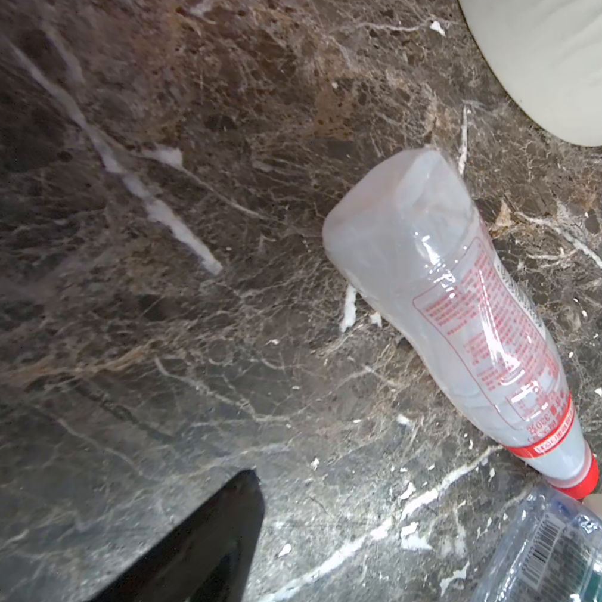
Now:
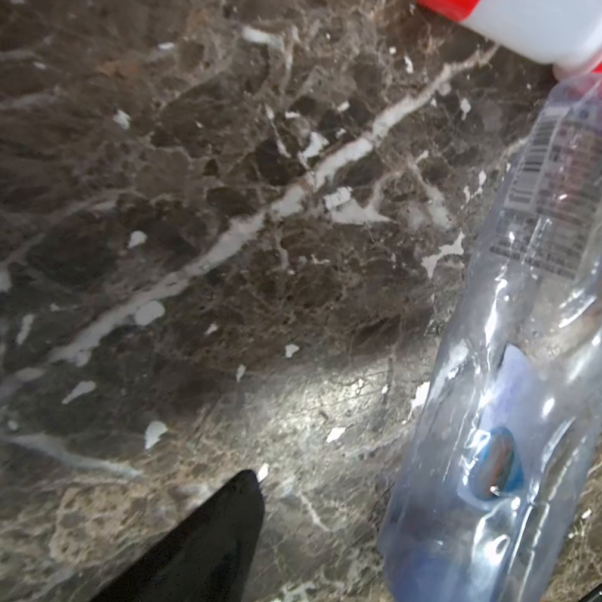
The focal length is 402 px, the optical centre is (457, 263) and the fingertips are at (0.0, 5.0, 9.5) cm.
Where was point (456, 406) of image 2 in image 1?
out of view
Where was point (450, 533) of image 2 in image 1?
out of view
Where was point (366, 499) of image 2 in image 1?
out of view
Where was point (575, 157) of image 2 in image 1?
[566, 562]
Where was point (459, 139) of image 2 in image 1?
[484, 494]
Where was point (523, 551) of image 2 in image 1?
out of view
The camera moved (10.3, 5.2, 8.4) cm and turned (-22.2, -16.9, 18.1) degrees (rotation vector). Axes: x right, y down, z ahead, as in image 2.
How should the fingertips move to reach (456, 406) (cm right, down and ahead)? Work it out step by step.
Same point in image 1: out of view, so can't triangulate
Depth by eye ≈ 11.8 cm
Right of the camera ≈ 0.0 cm
Down from the camera ≈ 3.9 cm
From the fingertips = (right, down, depth) − fingertips = (0.0, 3.9, 11.8) − (0.0, 5.0, 9.5) = (0.0, -1.1, 2.3) cm
If I closed now, would that point be between the fingertips? no
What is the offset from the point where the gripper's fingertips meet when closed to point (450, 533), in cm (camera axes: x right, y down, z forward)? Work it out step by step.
Same point in image 1: out of view, so can't triangulate
Depth by eye ≈ 11.0 cm
Right of the camera ≈ -0.2 cm
Down from the camera ≈ 6.9 cm
From the fingertips = (right, down, depth) − fingertips = (-0.2, 6.9, 11.0) − (0.0, 5.0, 9.5) = (-0.2, 1.9, 1.5) cm
If I closed now, would that point be between the fingertips? no
